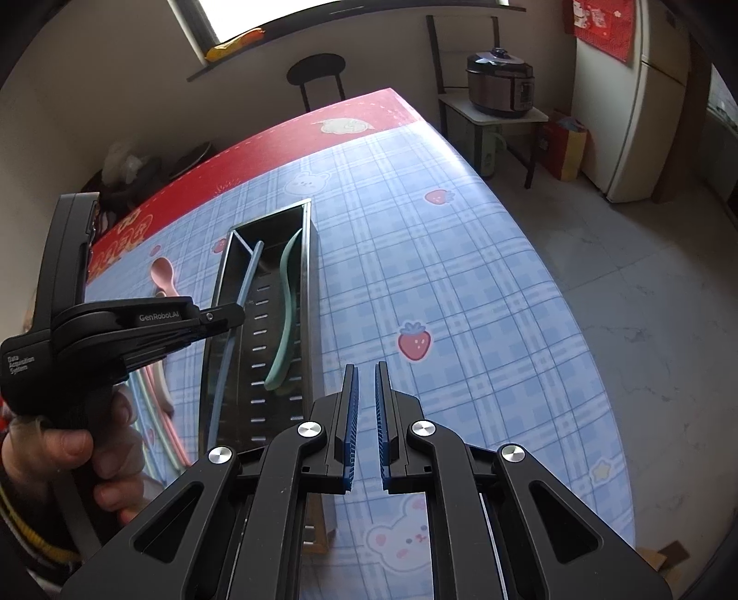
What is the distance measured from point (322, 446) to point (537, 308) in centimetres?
19.2

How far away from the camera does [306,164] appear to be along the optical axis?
37.2cm

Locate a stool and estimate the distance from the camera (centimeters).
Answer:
(318,74), 84.5 centimeters

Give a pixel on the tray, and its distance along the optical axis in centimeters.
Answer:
(307, 296), 20.2 centimeters

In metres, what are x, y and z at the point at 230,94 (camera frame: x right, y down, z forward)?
(-0.574, -0.912, 0.875)

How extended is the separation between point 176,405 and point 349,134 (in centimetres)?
43.8

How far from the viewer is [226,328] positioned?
0.623 feet

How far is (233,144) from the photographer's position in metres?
1.077

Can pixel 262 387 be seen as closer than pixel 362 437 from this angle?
No

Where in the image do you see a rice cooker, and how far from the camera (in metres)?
[501,83], 0.709 metres

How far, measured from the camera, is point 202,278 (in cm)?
30.9

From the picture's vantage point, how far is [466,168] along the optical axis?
287 millimetres

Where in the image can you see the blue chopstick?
(247, 277)

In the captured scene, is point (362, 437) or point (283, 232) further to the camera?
point (283, 232)

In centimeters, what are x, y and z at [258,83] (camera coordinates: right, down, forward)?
(-44.8, -94.3, 87.1)

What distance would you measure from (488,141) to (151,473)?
149.3 cm

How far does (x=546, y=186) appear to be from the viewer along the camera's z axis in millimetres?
1168

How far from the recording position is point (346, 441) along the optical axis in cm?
7.9

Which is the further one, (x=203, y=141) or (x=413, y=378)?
(x=203, y=141)

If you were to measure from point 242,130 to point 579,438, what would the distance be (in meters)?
1.448

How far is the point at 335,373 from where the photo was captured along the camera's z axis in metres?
0.212
